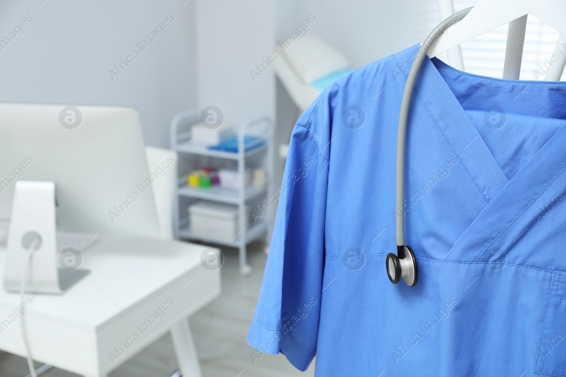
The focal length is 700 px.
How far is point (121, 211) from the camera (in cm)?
113.9
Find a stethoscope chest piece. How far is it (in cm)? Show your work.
Position in the image: (402, 266)
Endpoints: (398, 246), (409, 286)
Apparent span = √((409 − 398)² + (286 − 246)²) = 41 px
Physical span ≈ 4.8 cm
Depth = focal length × physical span ÷ apparent span = 700 × 4.8 ÷ 41 = 82.0 cm
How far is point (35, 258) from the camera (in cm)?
113.5
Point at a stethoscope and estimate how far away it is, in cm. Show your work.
Position in the image: (403, 251)
Endpoints: (392, 282), (444, 20)
Apparent span = √((444 − 392)² + (282 − 20)²) = 267 px
Physical span ≈ 30.8 cm
Depth = focal length × physical span ÷ apparent span = 700 × 30.8 ÷ 267 = 80.7 cm
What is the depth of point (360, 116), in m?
0.851
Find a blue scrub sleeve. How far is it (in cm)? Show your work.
Position in the image: (294, 258)
Endpoints: (289, 361), (310, 122)
Apparent span = √((310 − 289)² + (361 − 122)²) = 240 px
Physical span ≈ 30.4 cm
Depth = focal length × physical span ÷ apparent span = 700 × 30.4 ÷ 240 = 88.7 cm
